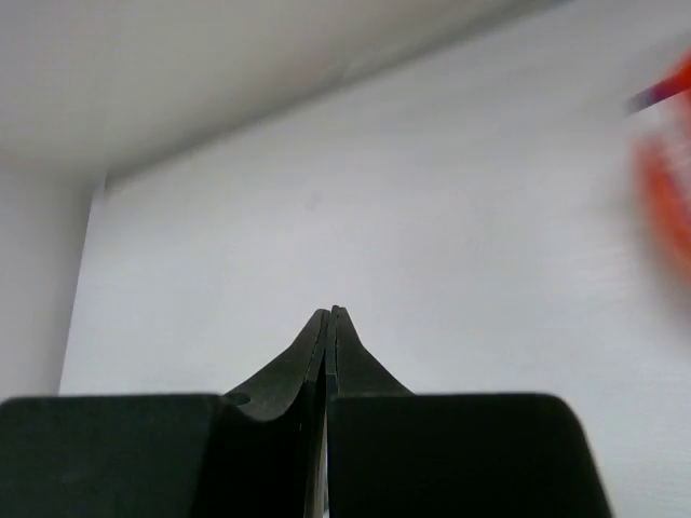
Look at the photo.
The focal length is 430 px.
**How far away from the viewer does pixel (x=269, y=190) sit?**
Roughly 49.9 cm from the viewpoint.

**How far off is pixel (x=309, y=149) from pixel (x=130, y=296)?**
Around 36.2 cm, point to point.

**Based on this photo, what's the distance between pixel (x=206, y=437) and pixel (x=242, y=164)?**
Roughly 54.0 cm in a straight line.

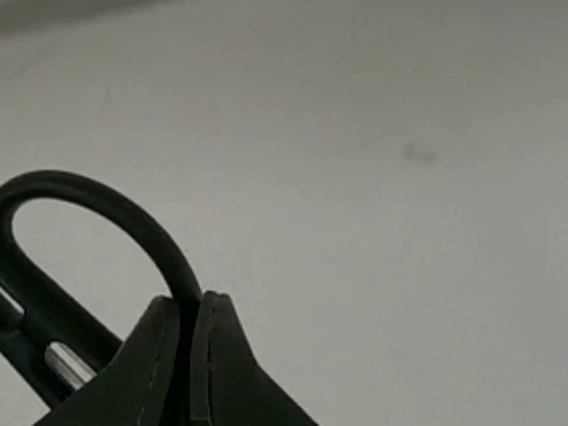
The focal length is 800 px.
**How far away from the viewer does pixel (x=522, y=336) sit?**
Roughly 36.6 cm from the viewpoint.

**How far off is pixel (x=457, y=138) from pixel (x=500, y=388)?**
Around 12.4 cm, point to point.

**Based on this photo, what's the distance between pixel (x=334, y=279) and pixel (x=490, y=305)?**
Roughly 8.2 cm in a straight line.

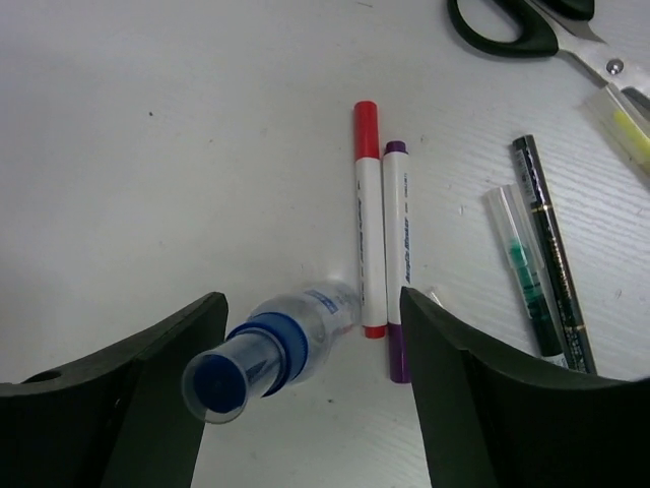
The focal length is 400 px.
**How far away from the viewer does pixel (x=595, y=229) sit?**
Roughly 18.8 cm from the viewpoint.

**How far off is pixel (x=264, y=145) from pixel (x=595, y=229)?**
Around 17.4 cm, point to point.

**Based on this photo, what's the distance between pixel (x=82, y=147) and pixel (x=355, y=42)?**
Roughly 18.2 cm in a straight line.

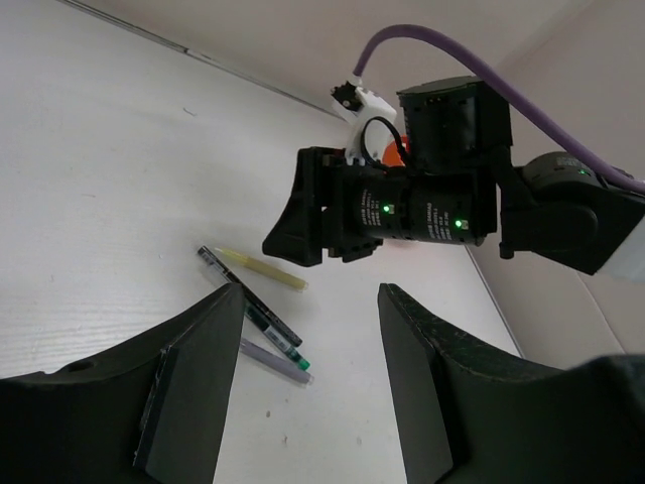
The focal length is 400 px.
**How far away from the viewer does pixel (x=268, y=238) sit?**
Roughly 38.0 cm from the viewpoint.

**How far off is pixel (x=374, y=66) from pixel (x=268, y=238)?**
Around 49.1 cm, point to point.

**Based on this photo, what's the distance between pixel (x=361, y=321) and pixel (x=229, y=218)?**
Roughly 20.3 cm in a straight line.

